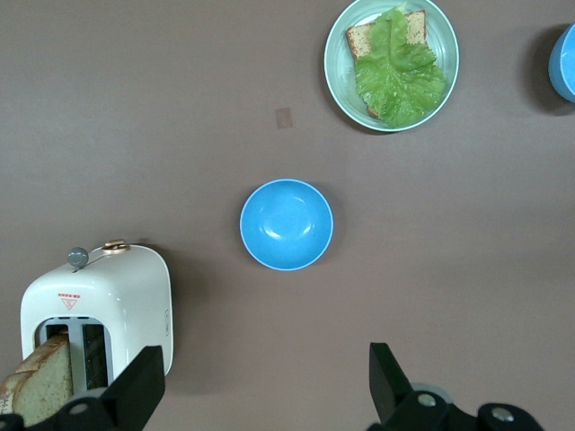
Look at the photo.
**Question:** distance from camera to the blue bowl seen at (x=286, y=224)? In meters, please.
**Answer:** 0.547

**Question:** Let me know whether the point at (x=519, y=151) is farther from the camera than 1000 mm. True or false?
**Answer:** False.

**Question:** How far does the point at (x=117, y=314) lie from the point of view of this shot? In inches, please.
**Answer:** 16.2

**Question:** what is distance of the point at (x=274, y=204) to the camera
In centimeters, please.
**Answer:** 53.9

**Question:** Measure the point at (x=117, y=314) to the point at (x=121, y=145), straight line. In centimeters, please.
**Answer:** 26.4

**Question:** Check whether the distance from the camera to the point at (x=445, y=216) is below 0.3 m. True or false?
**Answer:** False.

